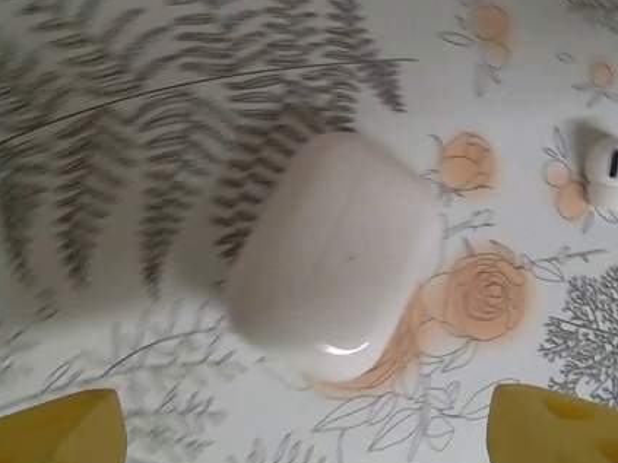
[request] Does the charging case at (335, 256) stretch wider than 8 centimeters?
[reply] Nope
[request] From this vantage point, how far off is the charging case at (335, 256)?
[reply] 5.4 inches or so.
